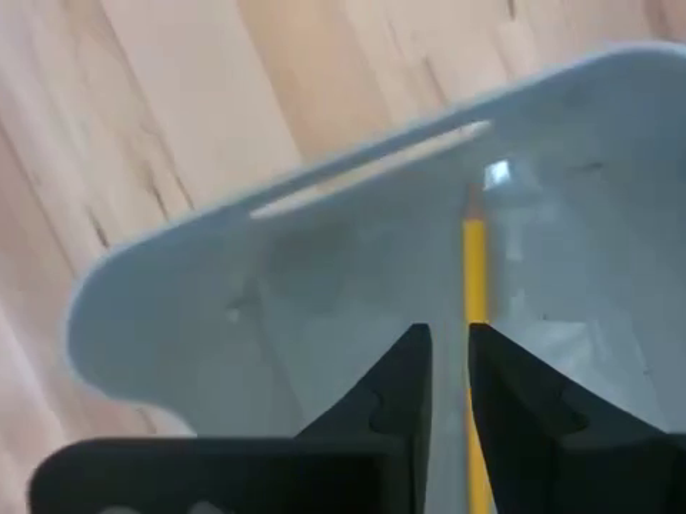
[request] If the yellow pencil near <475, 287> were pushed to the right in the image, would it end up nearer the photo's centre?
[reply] no
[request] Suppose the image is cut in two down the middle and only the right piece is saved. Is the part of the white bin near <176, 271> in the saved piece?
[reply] no
